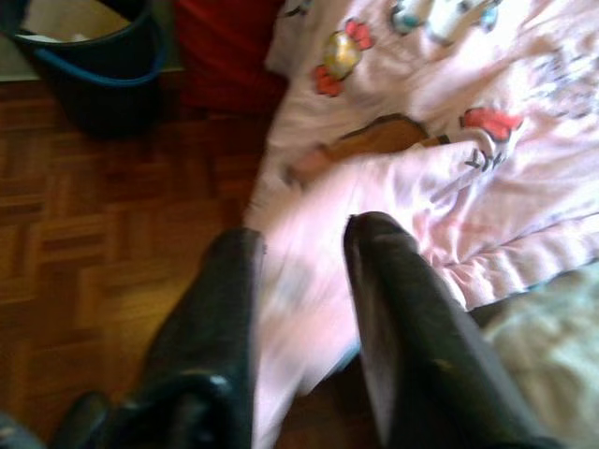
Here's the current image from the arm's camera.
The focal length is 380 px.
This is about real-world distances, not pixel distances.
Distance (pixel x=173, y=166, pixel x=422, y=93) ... 634 millimeters
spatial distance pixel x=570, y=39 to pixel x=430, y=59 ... 183 millimeters
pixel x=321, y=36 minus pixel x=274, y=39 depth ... -284 millimeters
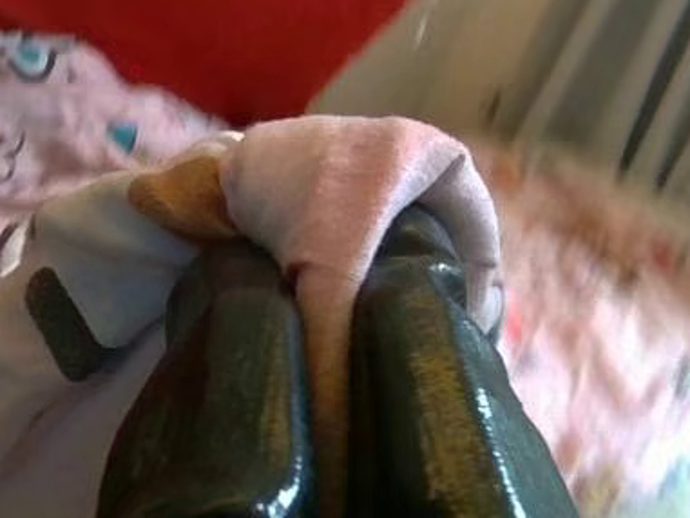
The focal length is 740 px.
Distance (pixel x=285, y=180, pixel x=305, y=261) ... 13 millimeters
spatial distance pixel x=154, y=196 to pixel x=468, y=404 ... 56 millimeters
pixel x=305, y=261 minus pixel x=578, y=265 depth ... -970 millimeters
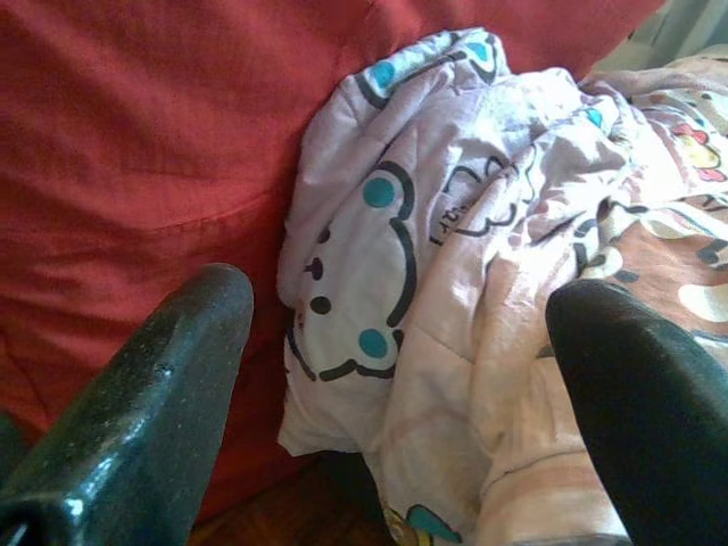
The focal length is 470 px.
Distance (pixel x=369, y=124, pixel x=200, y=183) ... 151 millimeters
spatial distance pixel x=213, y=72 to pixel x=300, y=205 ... 159 millimeters
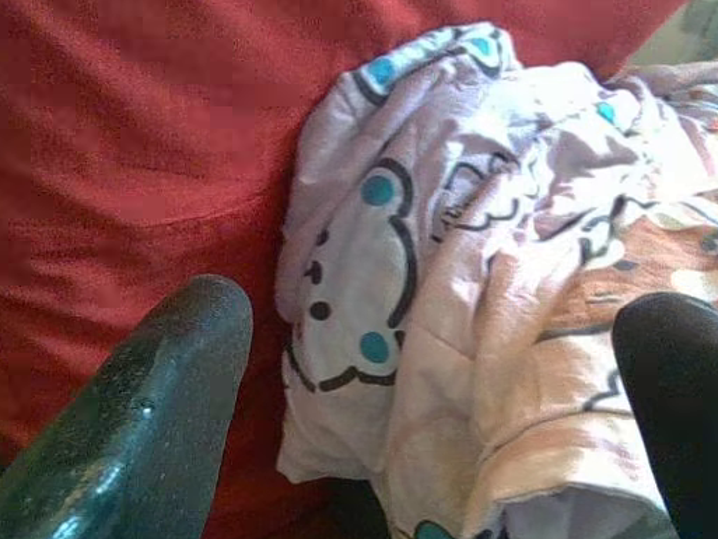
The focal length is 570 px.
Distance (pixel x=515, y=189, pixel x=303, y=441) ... 288 millimeters
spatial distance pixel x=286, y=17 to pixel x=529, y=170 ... 222 millimeters
